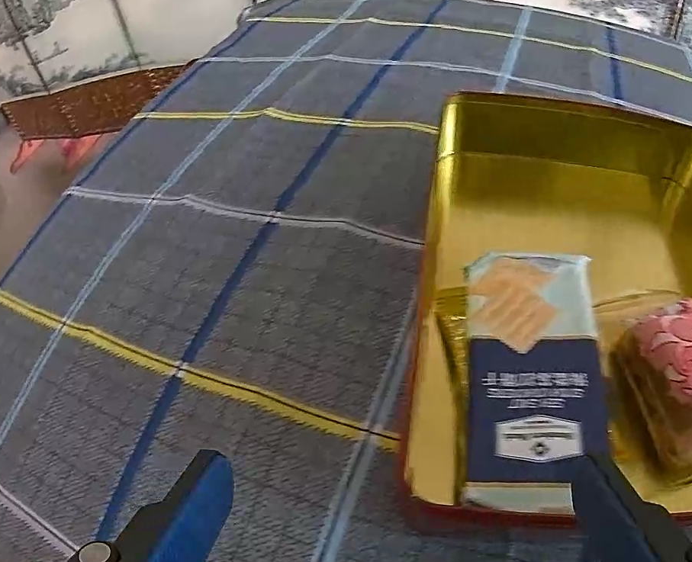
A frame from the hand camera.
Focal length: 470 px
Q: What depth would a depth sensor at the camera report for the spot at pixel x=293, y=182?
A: Around 0.304 m
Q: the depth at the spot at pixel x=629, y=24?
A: Around 0.774 m
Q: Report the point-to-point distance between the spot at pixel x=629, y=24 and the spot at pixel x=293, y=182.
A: Around 0.934 m
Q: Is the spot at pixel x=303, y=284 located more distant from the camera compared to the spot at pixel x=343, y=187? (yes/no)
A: No
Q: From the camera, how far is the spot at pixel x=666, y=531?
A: Around 0.061 m
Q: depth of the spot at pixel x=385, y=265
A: Around 0.248 m
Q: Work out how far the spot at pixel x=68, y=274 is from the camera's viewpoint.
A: Around 0.287 m
